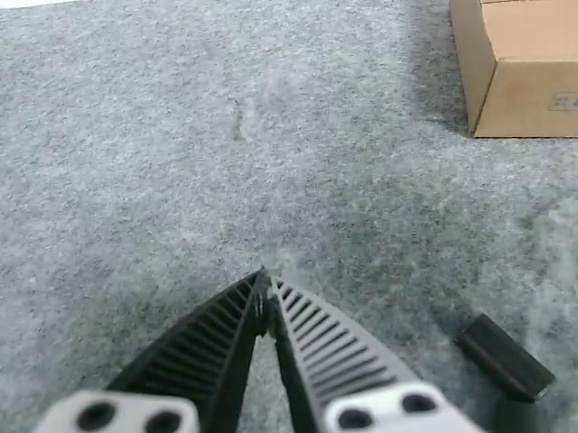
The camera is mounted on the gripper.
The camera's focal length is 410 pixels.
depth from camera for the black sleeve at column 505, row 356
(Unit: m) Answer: Around 0.155 m.
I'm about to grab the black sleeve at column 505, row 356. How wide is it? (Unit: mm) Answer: My estimate is 17 mm.
